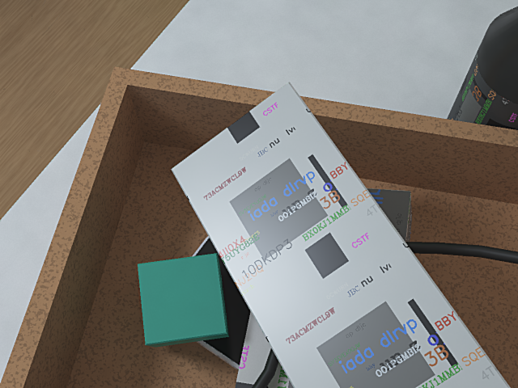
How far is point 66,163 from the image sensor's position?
0.499 m

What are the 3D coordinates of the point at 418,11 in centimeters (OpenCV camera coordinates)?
(13.3, -15.3, 56.5)

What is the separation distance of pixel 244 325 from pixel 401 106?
0.701 feet

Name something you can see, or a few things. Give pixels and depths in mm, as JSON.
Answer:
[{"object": "cube", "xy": [182, 301], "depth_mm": 388}]

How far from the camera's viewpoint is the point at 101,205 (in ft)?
1.410

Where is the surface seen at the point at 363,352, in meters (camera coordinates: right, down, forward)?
(0.046, 0.070, 0.297)

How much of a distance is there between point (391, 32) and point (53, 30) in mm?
995

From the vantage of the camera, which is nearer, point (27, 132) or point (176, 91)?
point (176, 91)

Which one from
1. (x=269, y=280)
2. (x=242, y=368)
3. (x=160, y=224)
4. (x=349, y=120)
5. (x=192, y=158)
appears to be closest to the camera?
(x=269, y=280)

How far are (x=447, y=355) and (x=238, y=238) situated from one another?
11.4cm

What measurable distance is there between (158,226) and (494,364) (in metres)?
0.241

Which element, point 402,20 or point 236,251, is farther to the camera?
point 402,20

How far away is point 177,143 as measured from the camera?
496 millimetres

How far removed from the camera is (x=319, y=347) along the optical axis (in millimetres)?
305

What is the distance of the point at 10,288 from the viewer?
45.6 centimetres

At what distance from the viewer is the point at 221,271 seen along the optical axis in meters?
0.449

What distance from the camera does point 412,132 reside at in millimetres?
425

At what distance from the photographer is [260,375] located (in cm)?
37.4
